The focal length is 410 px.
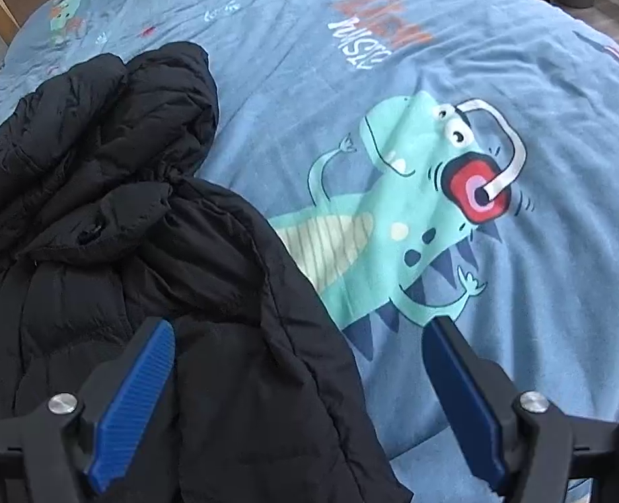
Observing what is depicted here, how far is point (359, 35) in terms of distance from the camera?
475 mm

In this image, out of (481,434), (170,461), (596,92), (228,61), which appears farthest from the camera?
(228,61)

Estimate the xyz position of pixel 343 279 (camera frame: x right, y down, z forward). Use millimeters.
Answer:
(26, 21, 304)

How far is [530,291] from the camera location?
25.8cm

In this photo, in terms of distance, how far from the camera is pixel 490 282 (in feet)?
0.894

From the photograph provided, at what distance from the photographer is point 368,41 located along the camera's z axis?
46.0 cm

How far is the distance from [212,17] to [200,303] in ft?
2.113

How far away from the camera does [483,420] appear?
74 millimetres

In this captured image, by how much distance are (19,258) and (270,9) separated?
1.837 ft

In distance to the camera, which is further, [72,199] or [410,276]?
[72,199]

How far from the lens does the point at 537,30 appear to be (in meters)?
0.385

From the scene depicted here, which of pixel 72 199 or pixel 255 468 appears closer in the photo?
pixel 255 468

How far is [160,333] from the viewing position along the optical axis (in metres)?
0.107

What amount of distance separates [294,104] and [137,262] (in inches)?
9.48

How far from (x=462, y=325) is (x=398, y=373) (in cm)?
5.5

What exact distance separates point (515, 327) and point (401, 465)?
119mm

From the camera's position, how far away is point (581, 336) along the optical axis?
0.229m

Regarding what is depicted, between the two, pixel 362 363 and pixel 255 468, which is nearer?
pixel 255 468

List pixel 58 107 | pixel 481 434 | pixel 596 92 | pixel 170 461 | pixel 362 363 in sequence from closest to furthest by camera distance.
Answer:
pixel 481 434, pixel 170 461, pixel 362 363, pixel 596 92, pixel 58 107

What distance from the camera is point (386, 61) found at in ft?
1.396

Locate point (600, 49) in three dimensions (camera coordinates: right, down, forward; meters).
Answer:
(0.346, -0.224, 0.340)

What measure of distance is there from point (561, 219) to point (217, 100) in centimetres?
38.4

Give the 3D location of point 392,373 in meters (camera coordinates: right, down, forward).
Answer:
(0.056, 0.083, 0.263)
